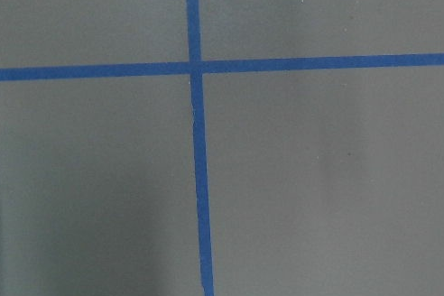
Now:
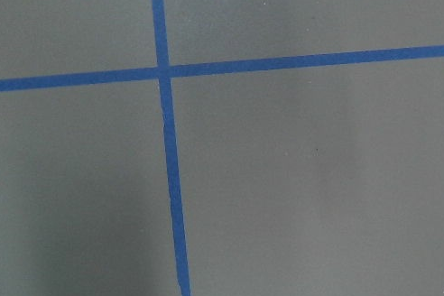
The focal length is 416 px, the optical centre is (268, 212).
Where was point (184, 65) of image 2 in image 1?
[217, 61]
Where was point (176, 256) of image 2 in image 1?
[200, 257]
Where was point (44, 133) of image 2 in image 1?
[70, 125]
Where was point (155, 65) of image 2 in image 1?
[187, 60]
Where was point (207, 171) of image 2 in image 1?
[235, 171]
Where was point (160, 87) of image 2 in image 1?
[191, 83]
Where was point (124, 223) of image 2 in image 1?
[148, 221]
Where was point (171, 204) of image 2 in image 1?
[197, 204]
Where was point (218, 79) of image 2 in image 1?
[251, 77]
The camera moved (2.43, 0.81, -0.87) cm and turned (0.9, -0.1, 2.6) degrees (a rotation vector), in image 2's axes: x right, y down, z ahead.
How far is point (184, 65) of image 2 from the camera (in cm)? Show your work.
In image 1: (217, 61)
Lens distortion: small
With the camera's turn undone = (217, 61) rotated by (-0.9, 0.1, -2.6) degrees = (211, 71)
Disparity in x = 211 - 184 = 27 px
Pixels from centre = 211 - 268 = -57 px
Depth = (focal length * move right - pixels from centre * move ahead) / disparity = (416 * 2.43 - (-57) * (-0.87)) / 27 = (1010.88 - 49.59) / 27 = 961.29 / 27 = 35.6 cm
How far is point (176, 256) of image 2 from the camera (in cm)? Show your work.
In image 1: (200, 257)
Lens distortion: small
With the camera's turn undone = (200, 257) rotated by (-0.9, 0.1, -2.6) degrees = (203, 267)
Disparity in x = 203 - 176 = 27 px
Pixels from centre = 203 - 268 = -65 px
Depth = (focal length * move right - pixels from centre * move ahead) / disparity = (416 * 2.43 - (-65) * (-0.87)) / 27 = (1010.88 - 56.55) / 27 = 954.33 / 27 = 35.3 cm
